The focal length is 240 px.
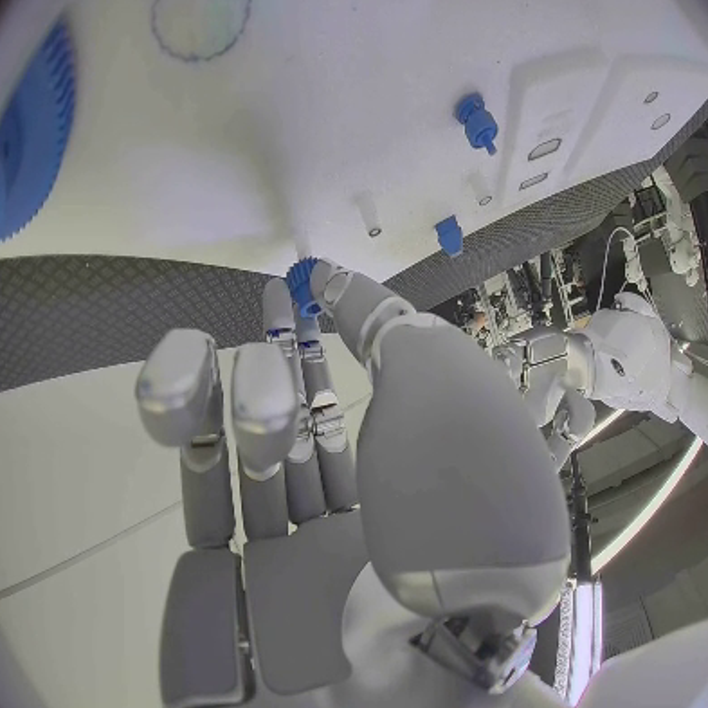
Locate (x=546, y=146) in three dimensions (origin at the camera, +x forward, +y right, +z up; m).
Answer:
(0.103, 0.119, 0.107)

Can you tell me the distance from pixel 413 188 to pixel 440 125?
0.04m

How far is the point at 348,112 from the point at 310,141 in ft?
0.05

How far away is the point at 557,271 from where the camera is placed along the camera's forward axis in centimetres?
323.9

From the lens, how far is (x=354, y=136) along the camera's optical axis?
8.2 centimetres

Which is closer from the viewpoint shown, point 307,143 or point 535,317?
point 307,143

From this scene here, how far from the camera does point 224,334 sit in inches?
8.53

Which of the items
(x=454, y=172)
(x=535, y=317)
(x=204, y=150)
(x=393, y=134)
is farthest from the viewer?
(x=535, y=317)

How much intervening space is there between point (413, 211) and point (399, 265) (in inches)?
3.32

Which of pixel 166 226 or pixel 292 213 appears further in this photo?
pixel 292 213

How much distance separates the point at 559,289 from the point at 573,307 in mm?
361

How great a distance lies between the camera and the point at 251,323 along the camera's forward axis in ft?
0.73

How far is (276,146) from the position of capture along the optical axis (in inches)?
2.91

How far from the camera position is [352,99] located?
6.7 cm

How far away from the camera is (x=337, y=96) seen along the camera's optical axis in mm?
64

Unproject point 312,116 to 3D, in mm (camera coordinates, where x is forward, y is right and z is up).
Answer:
(68, -15, 65)

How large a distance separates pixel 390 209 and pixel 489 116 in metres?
0.07

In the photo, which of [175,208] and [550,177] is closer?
[175,208]

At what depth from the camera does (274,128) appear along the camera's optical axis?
67 millimetres

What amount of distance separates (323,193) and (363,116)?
3.8cm

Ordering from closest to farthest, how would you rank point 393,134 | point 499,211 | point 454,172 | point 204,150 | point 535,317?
point 204,150 → point 393,134 → point 454,172 → point 499,211 → point 535,317

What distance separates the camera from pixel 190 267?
11.1 centimetres

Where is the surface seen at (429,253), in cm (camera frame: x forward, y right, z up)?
(23.3, 7.6, 8.3)
